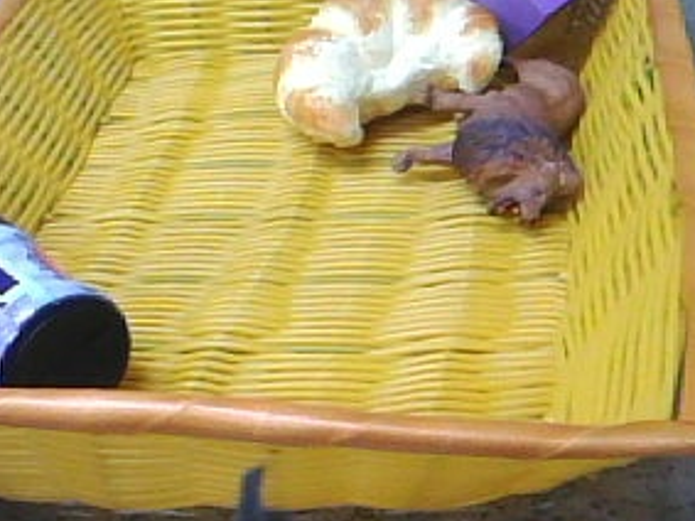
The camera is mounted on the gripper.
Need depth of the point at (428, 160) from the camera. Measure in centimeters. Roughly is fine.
50 cm
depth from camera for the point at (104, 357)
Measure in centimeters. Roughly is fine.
37 cm
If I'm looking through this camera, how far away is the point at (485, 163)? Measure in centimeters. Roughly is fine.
47 cm
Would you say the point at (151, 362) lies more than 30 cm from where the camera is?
yep
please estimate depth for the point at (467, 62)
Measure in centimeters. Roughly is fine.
51 cm
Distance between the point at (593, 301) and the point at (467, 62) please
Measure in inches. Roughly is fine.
6 in
